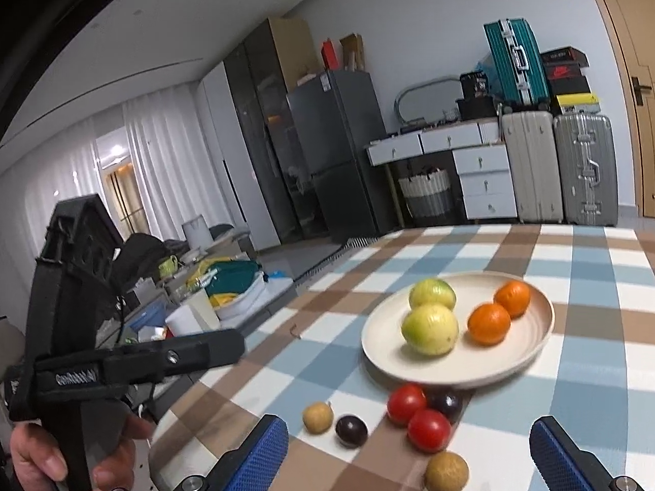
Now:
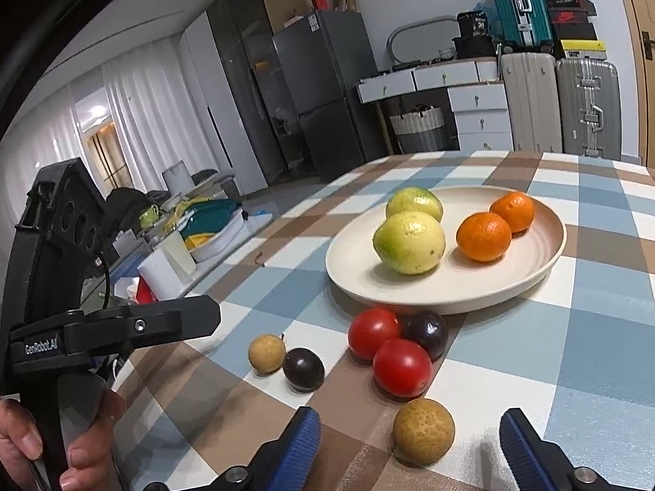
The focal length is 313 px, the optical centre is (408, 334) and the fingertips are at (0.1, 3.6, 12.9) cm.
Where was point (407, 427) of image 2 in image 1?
[437, 471]
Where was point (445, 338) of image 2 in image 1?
[460, 407]
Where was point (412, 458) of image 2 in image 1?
out of view
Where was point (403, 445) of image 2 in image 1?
[432, 483]
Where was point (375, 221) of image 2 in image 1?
[398, 305]
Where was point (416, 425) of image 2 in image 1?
[443, 469]
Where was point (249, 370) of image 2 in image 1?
[301, 429]
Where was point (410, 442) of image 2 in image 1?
[438, 480]
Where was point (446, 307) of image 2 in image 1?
[461, 384]
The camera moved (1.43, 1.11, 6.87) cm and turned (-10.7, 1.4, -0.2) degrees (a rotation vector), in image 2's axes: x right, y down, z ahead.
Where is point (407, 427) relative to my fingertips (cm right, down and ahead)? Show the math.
Same point in image 1: (437, 471)
Lens distortion: too large to triangulate
Estimated depth: about 14.3 cm
Right of the camera: about -0.1 cm
Down from the camera: about 4.4 cm
Offset = (right, down, depth) - fingertips = (-0.1, 4.4, 14.3) - (0.1, 3.6, 12.9) = (-0.2, 0.8, 1.4) cm
Would the fingertips close on that exact spot? maybe
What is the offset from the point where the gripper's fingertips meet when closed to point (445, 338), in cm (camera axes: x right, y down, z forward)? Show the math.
Same point in image 1: (460, 407)
Lens distortion: too large to triangulate
Estimated depth: about 19.2 cm
Right of the camera = (x - centre x) * depth / focal length = (445 - 408) * 19.2 / 313 = 2.3 cm
Down from the camera = (y - centre y) * depth / focal length = (338 - 334) * 19.2 / 313 = 0.2 cm
Offset = (right, down, depth) - fingertips = (2.3, 0.2, 19.2) - (0.1, 3.6, 12.9) = (2.2, -3.4, 6.3) cm
Would the fingertips close on that exact spot? no
